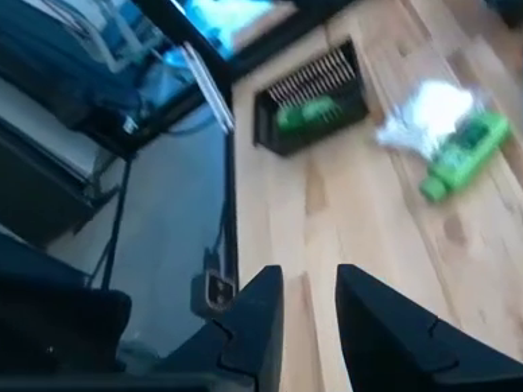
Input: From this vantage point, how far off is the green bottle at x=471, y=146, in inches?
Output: 16 inches
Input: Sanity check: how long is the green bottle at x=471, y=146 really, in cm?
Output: 10 centimeters
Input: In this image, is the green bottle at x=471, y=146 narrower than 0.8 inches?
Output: no
